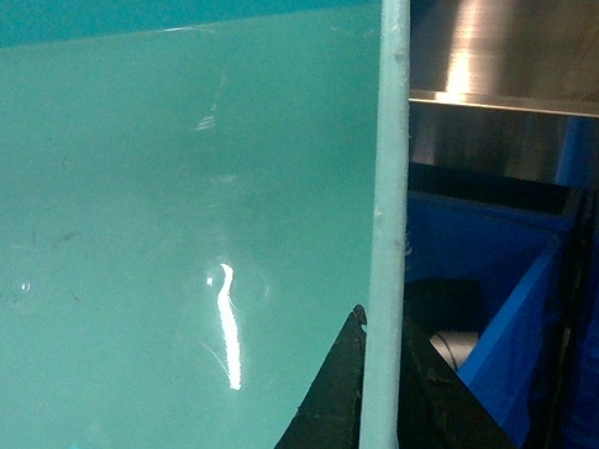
From the box at 158,218, how far is the point at 546,254 (metres)?
~0.542 meters.

Now determine: the point at 593,448 or the box at 158,218, which is farther from the camera?
The point at 593,448.

For the point at 190,41 and the point at 546,254, whose distance to the camera is larger?
The point at 546,254.

Along the viewing direction, how far away is the point at 103,364 (metres)?
~0.175 meters.

